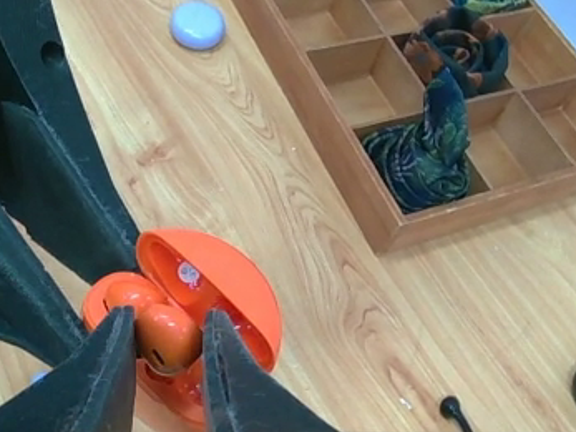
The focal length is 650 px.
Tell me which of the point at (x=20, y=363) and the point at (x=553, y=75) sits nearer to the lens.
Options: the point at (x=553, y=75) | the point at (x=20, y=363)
the point at (x=20, y=363)
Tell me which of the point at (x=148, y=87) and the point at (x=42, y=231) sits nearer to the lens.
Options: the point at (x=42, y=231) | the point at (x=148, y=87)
the point at (x=42, y=231)
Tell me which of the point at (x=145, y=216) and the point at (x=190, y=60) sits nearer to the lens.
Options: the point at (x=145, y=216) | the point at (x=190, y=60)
the point at (x=145, y=216)
